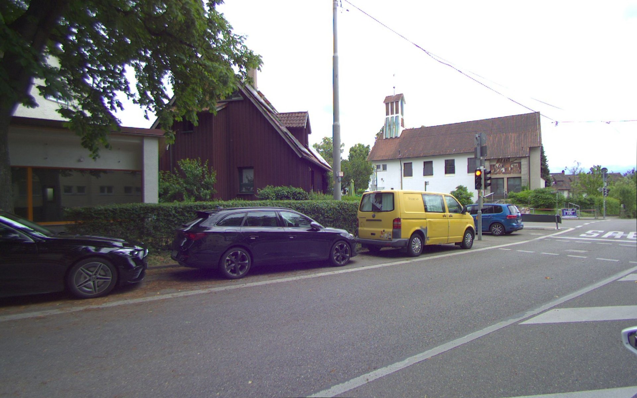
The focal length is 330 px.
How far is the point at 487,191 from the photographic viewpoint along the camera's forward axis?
45.3 metres

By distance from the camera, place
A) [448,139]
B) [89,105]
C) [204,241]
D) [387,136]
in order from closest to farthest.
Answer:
[204,241] < [89,105] < [448,139] < [387,136]

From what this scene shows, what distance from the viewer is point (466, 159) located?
57.1 meters

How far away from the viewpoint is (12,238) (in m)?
4.78

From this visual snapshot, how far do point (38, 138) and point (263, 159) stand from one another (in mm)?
8762

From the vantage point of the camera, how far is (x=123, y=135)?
12.2 metres

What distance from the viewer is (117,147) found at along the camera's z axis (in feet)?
40.9

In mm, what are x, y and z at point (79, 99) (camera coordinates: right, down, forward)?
(-6445, -2609, 8711)

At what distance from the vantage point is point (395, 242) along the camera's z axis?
9.32 metres

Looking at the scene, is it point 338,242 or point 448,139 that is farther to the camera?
point 448,139

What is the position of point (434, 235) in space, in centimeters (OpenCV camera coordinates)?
(360, 104, 1041)

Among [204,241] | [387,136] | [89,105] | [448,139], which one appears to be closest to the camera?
[204,241]

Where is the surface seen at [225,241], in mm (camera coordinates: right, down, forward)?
(-1940, 780, 6626)

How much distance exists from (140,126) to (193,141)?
3.70 meters

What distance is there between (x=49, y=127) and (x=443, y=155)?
4877 centimetres

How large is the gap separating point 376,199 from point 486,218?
910 centimetres

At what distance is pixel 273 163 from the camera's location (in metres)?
16.7

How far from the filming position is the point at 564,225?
19074mm

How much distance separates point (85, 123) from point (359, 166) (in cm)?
1514

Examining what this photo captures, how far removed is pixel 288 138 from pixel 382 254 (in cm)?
878

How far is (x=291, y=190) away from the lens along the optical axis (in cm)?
1593

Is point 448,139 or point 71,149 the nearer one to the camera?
point 71,149

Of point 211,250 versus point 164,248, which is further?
point 164,248
